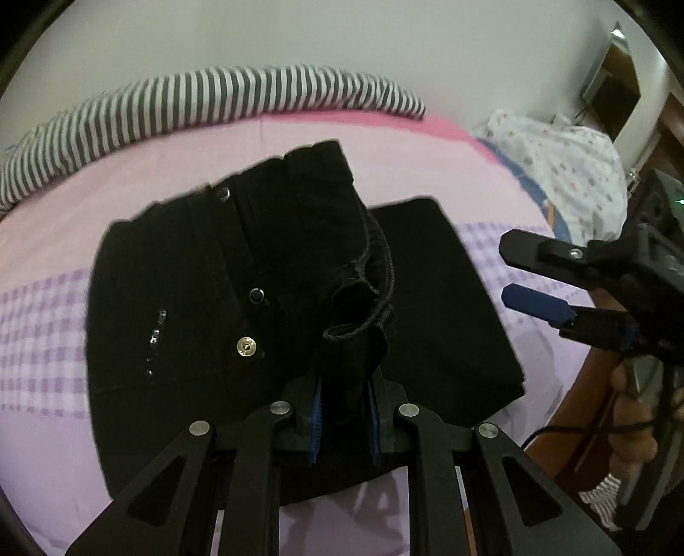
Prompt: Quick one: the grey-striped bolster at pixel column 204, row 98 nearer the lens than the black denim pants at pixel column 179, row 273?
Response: Nope

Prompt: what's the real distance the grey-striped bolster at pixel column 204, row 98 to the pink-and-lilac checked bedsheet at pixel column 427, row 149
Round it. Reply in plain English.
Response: Around 36 centimetres.

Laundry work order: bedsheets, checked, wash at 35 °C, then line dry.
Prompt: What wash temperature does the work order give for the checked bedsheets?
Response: The work order gives a wash temperature of 35 °C.

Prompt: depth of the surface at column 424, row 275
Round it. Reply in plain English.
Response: About 21 centimetres.

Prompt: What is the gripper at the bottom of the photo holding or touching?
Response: Part of the black denim garment

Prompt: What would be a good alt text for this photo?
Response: Two grippers, one pinching a piece of black clothing, over a bed with a pink and lilac sheet and a striped bolster.

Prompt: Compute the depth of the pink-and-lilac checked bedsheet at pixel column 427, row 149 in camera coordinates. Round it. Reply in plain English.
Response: Somewhere near 38 centimetres.

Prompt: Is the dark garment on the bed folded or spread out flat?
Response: It is folded, though not very neatly.

